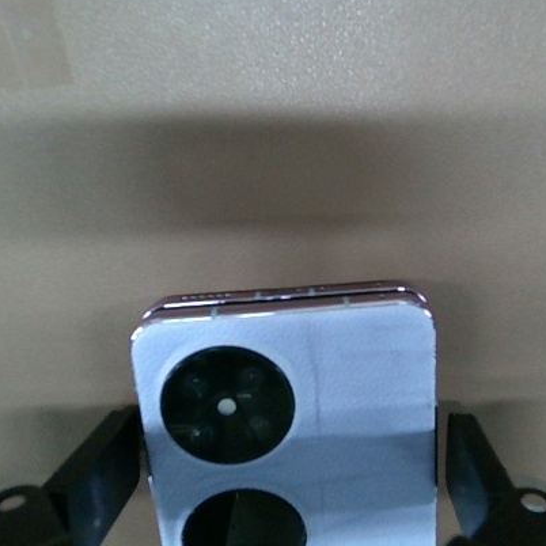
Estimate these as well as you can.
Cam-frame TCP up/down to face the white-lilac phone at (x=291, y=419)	Up
